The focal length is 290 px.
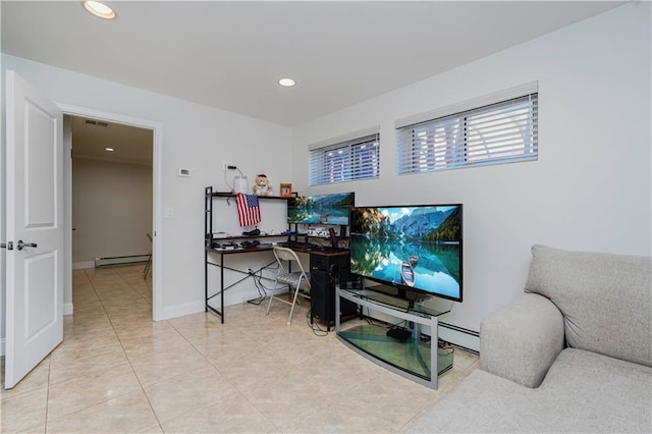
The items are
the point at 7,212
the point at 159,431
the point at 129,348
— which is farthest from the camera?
the point at 129,348

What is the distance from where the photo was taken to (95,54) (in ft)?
7.70

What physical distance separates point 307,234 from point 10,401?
2.83 metres

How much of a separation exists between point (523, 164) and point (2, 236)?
4.04 m

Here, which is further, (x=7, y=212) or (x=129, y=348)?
(x=129, y=348)

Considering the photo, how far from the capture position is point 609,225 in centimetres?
178

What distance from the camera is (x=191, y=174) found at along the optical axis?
3.39 meters

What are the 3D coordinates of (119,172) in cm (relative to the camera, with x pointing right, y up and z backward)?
(-458, 98, -652)

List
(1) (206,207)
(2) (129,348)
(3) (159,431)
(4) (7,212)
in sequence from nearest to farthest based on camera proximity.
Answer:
(3) (159,431), (4) (7,212), (2) (129,348), (1) (206,207)

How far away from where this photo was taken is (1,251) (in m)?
2.31

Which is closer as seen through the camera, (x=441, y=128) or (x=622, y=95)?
(x=622, y=95)

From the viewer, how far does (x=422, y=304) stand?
2.41 metres

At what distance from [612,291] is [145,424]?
99.6 inches

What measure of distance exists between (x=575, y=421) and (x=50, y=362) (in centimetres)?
321

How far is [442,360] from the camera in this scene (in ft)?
7.21

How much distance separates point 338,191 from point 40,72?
117 inches

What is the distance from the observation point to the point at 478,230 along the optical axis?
7.73ft

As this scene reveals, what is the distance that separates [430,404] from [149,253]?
6762mm

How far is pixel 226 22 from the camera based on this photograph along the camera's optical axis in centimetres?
194

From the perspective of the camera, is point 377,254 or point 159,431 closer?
point 159,431

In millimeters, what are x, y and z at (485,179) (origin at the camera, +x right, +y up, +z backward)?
(1263, 295, -2326)

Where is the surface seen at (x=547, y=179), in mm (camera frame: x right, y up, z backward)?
(1521, 255, -2016)

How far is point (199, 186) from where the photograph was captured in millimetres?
3457
